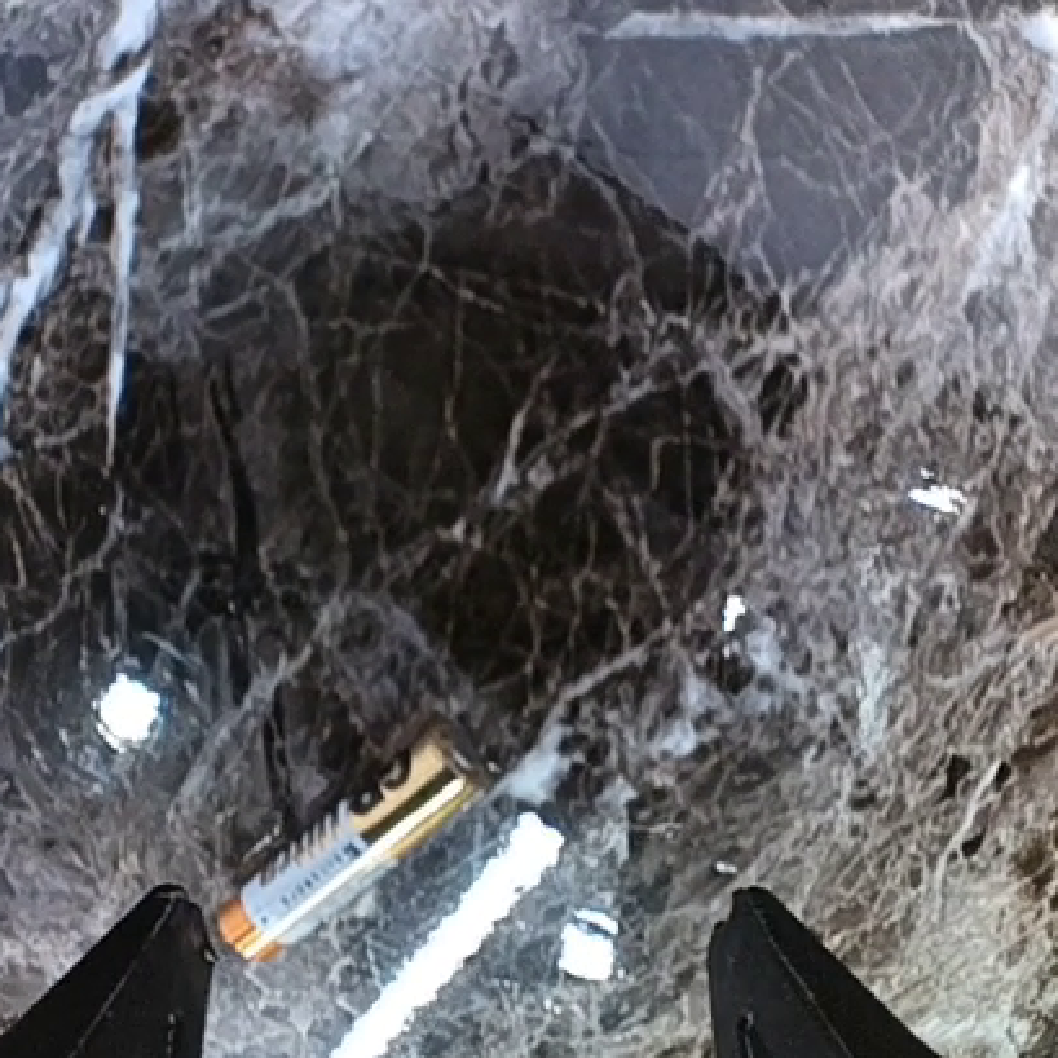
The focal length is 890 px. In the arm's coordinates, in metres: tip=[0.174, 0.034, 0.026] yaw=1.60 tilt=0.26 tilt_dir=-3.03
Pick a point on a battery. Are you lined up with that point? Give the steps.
Battery: at (314, 880)
Going straight down, the gripper lands at: (465, 853)
Gap right in the picture ≈ -0.018 m
Gap up in the picture ≈ 0.002 m
Picture right, in the arm's axes = (cos(yaw), sin(yaw)) = (cos(1.60), sin(1.60)) = (-0.029, 1.000)
Picture up, in the arm's axes = (-sin(yaw), cos(yaw)) = (-1.000, -0.029)
Move = gap right × picture right + gap up × picture up = -0.018 × (-0.029, 1.000) + 0.002 × (-1.000, -0.029) = (-0.001, -0.018) m
Goal = tip + move = (0.174, 0.034) + (-0.001, -0.018) = (0.173, 0.016) m
Distance to move = √((-0.001)² + (-0.018)²) = 0.018 m
Lined up (within 0.02 m)? 0.018 < 0.02, so yes
